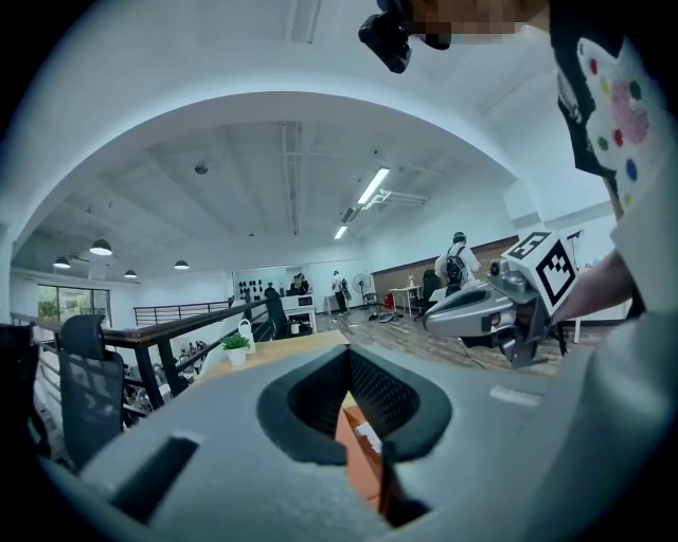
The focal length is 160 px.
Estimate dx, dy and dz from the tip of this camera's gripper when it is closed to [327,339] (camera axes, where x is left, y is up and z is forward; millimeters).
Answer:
(116, -454, 958)

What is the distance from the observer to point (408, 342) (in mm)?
2435

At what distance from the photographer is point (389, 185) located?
11.378ft

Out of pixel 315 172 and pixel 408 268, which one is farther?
pixel 408 268

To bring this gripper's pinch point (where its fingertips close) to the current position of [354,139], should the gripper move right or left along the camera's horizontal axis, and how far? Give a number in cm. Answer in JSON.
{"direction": "right", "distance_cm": 18.4}

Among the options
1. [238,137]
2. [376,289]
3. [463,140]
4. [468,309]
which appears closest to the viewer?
[468,309]

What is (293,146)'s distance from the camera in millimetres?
2263

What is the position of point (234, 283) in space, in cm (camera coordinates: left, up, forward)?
(377.7, -54.0, 492.4)

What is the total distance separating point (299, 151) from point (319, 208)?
7.760 feet

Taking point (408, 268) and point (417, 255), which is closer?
point (417, 255)

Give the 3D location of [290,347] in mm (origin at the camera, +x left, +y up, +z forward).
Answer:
(343, -527, 955)

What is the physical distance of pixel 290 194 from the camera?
3619mm

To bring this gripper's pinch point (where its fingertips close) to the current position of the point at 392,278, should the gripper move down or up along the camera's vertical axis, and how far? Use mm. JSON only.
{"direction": "down", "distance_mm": 330}

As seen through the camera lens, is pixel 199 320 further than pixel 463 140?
No

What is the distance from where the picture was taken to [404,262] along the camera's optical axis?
4.553m

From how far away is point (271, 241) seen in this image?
541.7cm

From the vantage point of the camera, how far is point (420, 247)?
3.899 metres

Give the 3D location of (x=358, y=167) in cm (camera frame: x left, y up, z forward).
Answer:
(-32.1, 208.7, 299.8)

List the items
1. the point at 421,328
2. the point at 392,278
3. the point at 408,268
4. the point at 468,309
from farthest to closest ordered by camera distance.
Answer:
the point at 392,278 → the point at 408,268 → the point at 421,328 → the point at 468,309

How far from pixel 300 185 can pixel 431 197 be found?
9.977ft

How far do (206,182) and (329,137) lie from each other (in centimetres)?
274.2

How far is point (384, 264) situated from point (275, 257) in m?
3.827

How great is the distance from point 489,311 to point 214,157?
12.142ft

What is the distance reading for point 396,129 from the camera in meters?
0.926

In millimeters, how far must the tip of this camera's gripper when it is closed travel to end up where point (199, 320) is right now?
1188

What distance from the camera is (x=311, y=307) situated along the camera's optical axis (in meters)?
2.976

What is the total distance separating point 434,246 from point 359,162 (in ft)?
8.207
